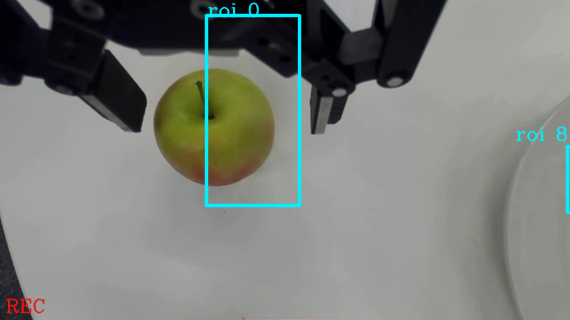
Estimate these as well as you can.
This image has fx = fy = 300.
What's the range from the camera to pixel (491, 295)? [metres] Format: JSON {"result_m": 0.191}
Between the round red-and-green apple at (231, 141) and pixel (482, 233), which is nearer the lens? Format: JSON {"result": "round red-and-green apple at (231, 141)"}
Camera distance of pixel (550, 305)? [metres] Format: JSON {"result_m": 0.175}
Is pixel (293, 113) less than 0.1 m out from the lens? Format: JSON {"result": false}
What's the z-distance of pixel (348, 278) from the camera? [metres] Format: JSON {"result_m": 0.198}
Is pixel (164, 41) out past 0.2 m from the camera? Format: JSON {"result": false}
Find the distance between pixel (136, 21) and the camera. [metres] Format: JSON {"result_m": 0.078}
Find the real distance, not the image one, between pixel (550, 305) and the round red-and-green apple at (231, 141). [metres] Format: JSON {"result_m": 0.202}
